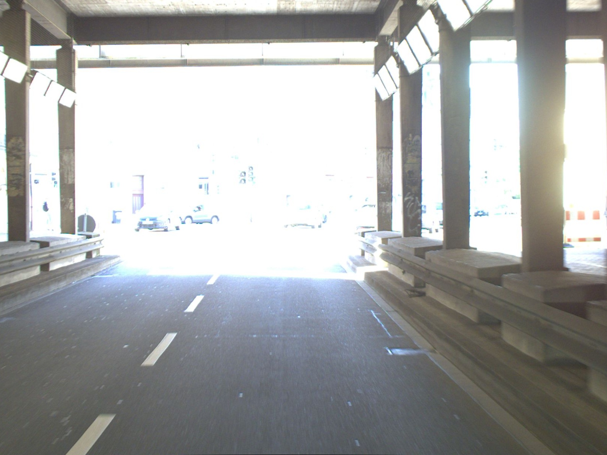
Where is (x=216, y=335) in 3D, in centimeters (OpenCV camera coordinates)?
(-104, 127, 1535)

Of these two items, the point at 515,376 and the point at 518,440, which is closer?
the point at 518,440

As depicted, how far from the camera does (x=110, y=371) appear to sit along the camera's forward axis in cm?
1214

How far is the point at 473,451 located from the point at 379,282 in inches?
636

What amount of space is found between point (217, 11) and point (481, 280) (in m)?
18.8

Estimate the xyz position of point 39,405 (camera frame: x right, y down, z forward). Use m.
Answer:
(-2.08, 1.39, 10.22)

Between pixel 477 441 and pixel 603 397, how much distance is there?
3.07 ft

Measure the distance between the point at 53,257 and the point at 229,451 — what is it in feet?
58.4

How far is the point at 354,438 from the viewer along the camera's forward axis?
8.70 metres

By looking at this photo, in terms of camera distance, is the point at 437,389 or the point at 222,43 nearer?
the point at 437,389

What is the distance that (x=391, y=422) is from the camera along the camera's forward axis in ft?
30.9

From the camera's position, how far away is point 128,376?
11.8 metres

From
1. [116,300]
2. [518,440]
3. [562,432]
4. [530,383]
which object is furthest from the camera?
[116,300]

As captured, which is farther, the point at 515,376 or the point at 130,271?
the point at 130,271

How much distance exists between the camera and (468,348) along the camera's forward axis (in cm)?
1250

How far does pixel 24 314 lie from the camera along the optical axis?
62.4ft

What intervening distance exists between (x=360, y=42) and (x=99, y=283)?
33.7ft

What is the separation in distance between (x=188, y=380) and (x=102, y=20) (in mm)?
22698

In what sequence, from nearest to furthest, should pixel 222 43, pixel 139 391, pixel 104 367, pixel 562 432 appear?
pixel 562 432
pixel 139 391
pixel 104 367
pixel 222 43

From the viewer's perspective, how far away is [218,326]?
54.3 ft

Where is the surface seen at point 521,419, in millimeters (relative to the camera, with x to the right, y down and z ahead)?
(1590, 1394, 9510)

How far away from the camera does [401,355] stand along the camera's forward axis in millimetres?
13707

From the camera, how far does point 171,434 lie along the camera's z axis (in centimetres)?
875
